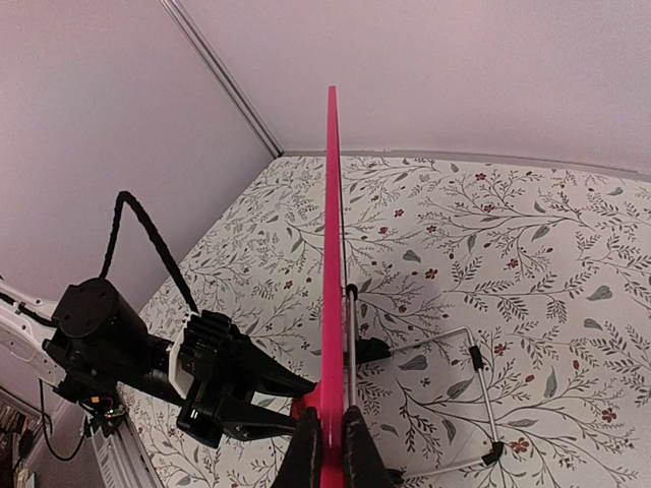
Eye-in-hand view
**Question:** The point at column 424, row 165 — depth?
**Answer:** Around 59.6 cm.

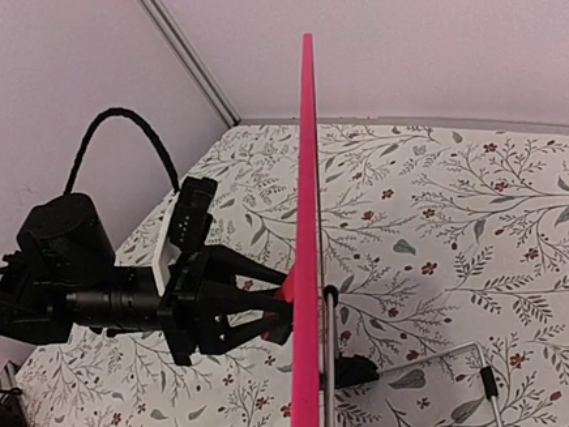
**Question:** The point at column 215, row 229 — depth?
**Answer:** Around 70.3 cm.

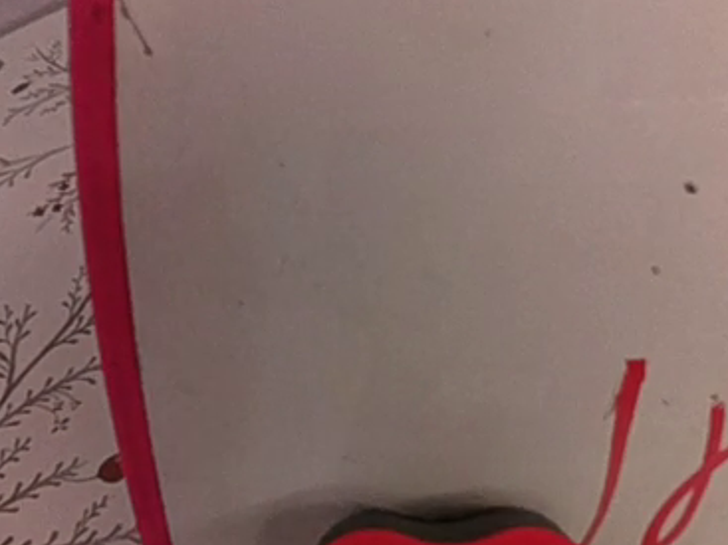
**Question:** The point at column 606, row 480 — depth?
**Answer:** Around 8.7 cm.

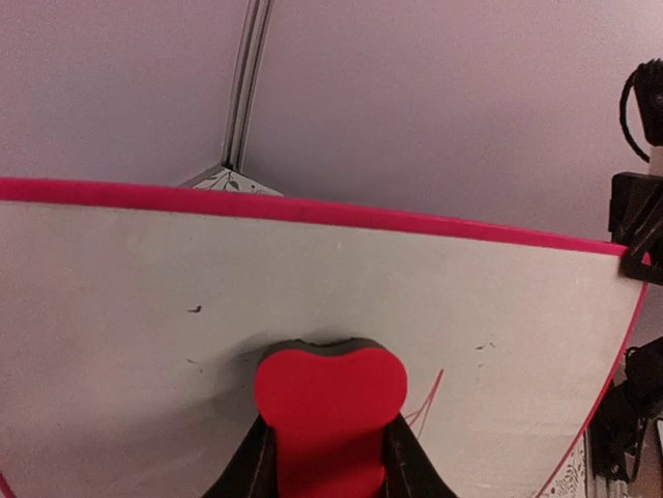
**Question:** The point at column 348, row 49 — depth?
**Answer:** Around 49.6 cm.

